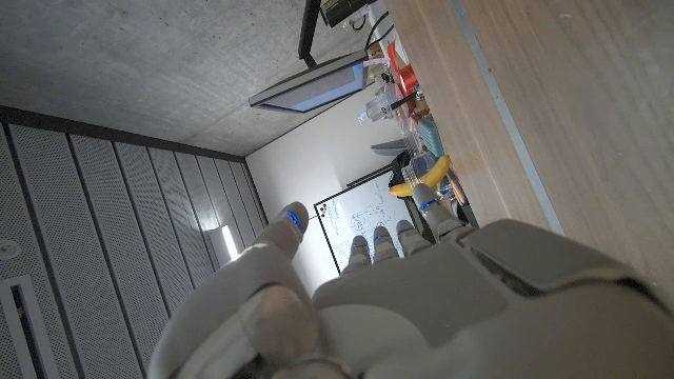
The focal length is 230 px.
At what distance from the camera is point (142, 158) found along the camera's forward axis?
1550 millimetres

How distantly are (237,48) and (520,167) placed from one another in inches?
58.70

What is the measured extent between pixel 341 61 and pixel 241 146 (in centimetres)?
201.4

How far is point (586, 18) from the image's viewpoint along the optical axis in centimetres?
12.9

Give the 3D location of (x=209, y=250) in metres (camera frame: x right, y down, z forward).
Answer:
(-0.977, 0.340, 1.767)

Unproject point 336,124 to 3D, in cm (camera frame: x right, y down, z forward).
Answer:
(-1.7, -71.3, 236.6)

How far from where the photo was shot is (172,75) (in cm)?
126.8

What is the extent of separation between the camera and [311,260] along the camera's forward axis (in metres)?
2.48

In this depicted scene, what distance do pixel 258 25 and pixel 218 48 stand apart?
24.3 cm

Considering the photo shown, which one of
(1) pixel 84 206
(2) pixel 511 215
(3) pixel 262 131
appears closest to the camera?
(2) pixel 511 215

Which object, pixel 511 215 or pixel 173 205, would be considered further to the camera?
pixel 173 205

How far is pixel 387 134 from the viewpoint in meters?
2.23

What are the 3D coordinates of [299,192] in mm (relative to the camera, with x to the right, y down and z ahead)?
(-410, -89, 2486)

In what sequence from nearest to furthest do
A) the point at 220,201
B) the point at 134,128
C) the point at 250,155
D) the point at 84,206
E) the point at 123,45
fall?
the point at 123,45 < the point at 84,206 < the point at 134,128 < the point at 220,201 < the point at 250,155

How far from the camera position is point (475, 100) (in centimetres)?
28.6

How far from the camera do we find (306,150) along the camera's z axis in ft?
8.06

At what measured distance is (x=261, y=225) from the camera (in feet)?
8.16

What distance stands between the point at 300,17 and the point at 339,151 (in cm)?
118.9

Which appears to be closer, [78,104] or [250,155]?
[78,104]

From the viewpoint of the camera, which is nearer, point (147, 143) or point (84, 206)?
point (84, 206)

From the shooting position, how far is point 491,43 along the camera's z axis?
8.47 inches

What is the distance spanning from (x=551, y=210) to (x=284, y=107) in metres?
0.90

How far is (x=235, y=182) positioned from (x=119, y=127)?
979 mm
